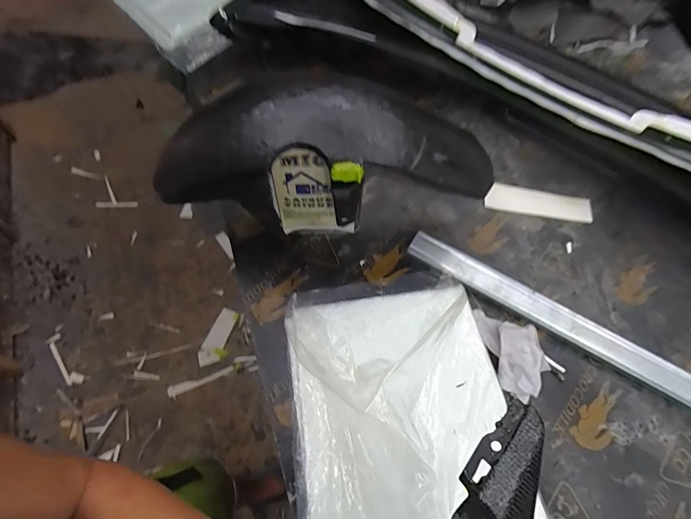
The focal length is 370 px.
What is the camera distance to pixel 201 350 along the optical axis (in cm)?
140.0

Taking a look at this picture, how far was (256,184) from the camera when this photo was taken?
50.6 centimetres

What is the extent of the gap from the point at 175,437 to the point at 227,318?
1.412ft

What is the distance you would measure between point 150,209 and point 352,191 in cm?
137.7

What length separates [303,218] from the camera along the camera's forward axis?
632mm

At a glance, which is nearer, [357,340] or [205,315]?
[357,340]

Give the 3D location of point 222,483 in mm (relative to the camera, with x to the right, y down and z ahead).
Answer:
(-268, 487, 805)

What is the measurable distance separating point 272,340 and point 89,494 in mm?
308

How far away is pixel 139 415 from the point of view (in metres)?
1.292

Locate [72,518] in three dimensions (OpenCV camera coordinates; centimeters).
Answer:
(-23.1, 21.9, 31.3)

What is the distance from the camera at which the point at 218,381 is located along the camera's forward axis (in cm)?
135.5

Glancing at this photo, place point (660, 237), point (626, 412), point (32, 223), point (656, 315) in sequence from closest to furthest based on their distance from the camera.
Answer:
1. point (626, 412)
2. point (656, 315)
3. point (660, 237)
4. point (32, 223)

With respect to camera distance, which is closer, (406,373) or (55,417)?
(406,373)

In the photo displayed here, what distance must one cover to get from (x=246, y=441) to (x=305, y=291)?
2.849ft

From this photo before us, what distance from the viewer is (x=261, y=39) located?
884 millimetres

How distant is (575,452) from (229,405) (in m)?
1.140

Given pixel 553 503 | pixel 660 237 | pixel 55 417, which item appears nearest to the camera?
pixel 553 503

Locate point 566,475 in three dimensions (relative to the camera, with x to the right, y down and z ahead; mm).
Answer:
(309, 302, 519)

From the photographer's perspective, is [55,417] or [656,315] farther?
[55,417]

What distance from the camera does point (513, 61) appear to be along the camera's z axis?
2.578 ft

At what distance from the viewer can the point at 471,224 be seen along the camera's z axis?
70.9 cm

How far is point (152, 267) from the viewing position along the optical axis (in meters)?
1.541

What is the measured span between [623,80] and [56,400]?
1953mm
